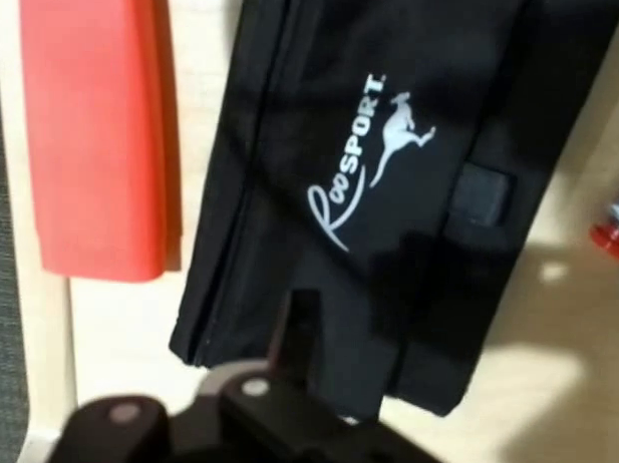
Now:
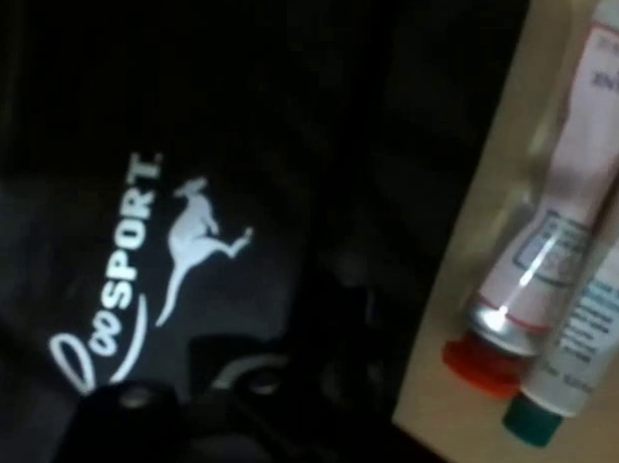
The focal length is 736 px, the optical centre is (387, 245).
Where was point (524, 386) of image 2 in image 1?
out of view
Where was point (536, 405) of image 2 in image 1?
out of view
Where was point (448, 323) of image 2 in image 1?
[594, 213]
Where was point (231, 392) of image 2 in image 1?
on the gripper
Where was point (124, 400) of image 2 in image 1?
on the gripper
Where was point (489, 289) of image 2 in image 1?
out of view
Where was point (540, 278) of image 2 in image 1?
out of view
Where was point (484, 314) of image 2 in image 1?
out of view
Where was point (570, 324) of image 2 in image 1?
out of view
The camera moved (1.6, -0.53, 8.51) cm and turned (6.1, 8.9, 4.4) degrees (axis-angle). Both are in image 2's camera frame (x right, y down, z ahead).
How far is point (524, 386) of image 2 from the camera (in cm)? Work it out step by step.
Match in image 1: out of view, so can't triangulate
Depth ≈ 15.8 cm
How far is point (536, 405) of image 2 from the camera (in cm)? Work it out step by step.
Match in image 1: out of view, so can't triangulate
Depth ≈ 15.8 cm
